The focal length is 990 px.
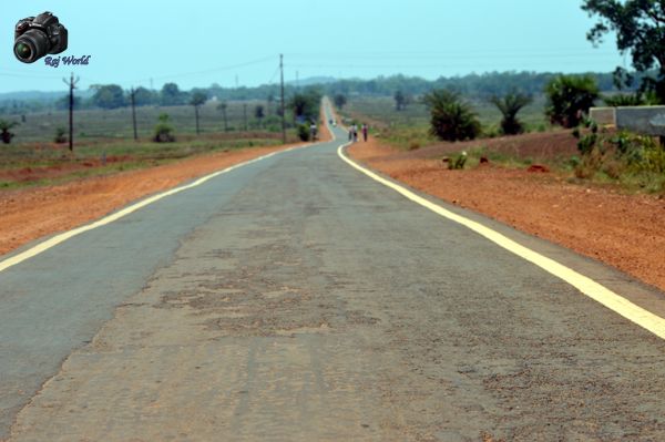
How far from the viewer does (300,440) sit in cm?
416

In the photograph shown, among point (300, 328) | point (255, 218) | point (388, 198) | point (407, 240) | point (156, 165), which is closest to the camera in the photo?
point (300, 328)

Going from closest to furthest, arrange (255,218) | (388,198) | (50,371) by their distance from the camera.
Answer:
(50,371), (255,218), (388,198)

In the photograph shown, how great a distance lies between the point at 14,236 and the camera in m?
14.5

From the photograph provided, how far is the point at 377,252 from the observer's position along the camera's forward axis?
999cm

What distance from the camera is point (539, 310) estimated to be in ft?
22.5

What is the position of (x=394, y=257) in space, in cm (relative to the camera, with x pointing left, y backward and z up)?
(-60, -958, -35)

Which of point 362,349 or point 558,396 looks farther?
point 362,349

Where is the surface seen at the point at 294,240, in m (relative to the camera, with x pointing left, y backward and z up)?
(0.43, -11.03, -0.22)

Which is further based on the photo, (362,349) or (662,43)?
(662,43)

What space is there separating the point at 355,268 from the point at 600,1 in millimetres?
57046

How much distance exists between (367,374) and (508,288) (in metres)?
2.85

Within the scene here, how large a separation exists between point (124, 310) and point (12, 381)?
195 cm

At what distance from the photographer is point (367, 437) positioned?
164 inches

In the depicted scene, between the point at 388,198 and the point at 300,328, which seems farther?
the point at 388,198

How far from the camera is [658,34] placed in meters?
60.0

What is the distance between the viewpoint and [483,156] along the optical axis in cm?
3089

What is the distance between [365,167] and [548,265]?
74.4 ft

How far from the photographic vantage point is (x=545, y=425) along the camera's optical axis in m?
4.29

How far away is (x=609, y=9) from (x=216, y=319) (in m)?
59.1

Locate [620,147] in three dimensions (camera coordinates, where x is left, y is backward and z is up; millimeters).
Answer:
(-7134, -24484, 1814)

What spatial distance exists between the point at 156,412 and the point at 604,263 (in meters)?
5.95

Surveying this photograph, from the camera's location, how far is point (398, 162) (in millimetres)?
36406
